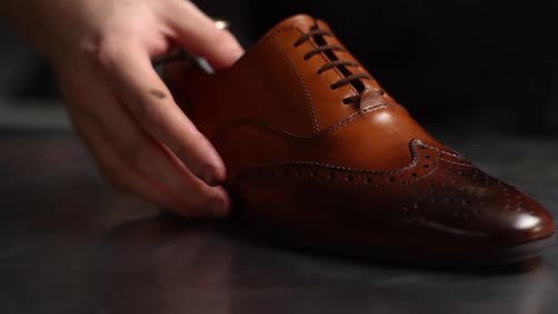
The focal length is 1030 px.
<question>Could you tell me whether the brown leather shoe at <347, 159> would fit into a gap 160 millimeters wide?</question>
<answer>Yes.</answer>
